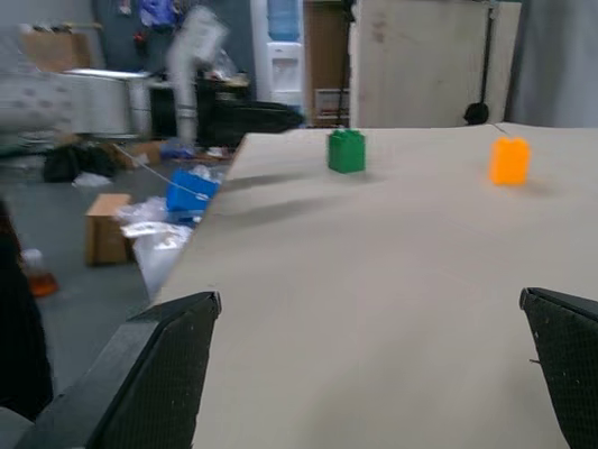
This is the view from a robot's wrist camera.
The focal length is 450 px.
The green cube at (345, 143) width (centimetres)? 4.0 cm
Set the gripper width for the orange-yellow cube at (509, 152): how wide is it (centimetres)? 3.7 cm
